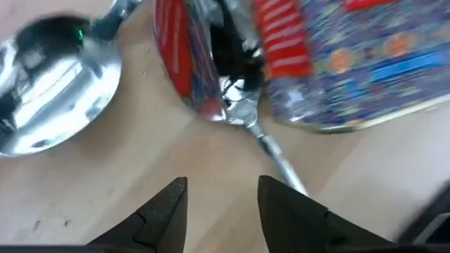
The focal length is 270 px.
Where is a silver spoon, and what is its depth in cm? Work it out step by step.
Pixel: (48, 85)
Edges: (35, 21), (99, 113)
Size in pixels = sqrt((99 - 35)^2 + (113 - 21)^2) = 112 px
Real size: about 3.7 cm
Depth = focal length * real size / size in pixels = 270 * 3.7 / 112 = 8.9 cm
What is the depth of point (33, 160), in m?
0.108
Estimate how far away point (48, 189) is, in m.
0.111
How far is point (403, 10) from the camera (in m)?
0.084
